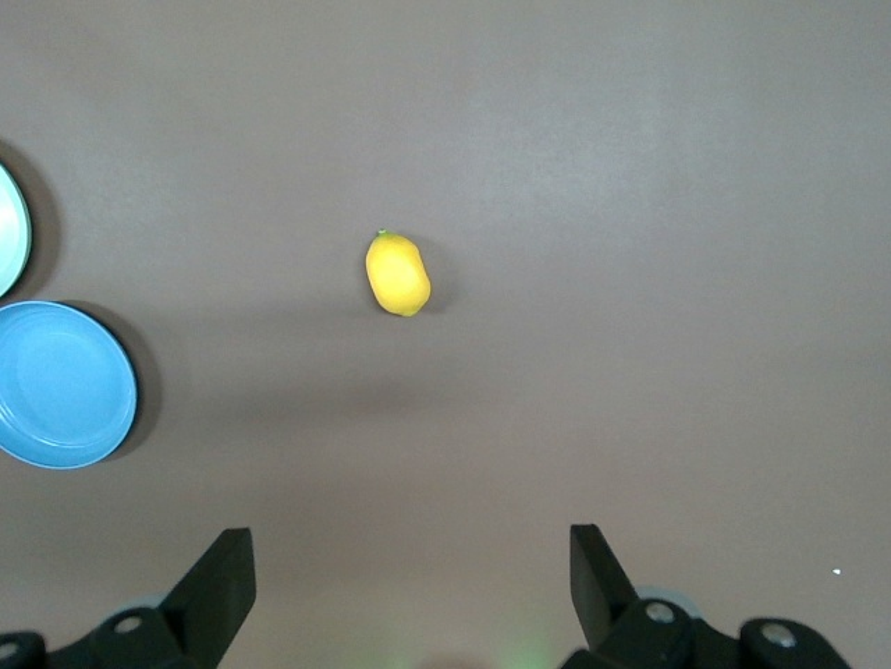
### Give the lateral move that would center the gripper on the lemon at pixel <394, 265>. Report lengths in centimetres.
left by 3.9

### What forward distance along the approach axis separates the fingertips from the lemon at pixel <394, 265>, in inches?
15.2

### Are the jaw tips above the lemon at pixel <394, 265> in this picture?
no

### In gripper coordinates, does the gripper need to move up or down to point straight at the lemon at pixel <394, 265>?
up

